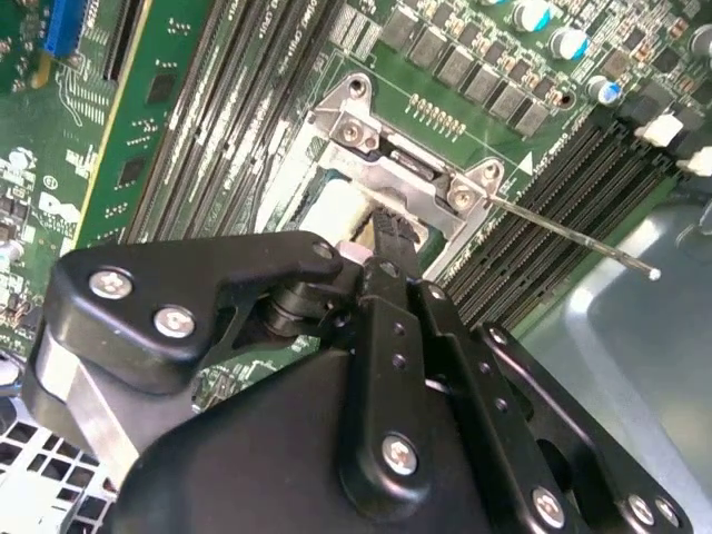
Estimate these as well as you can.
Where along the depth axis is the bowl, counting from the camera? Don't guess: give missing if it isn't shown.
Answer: missing
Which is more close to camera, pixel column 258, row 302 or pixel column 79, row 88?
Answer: Pixel column 258, row 302, I think.
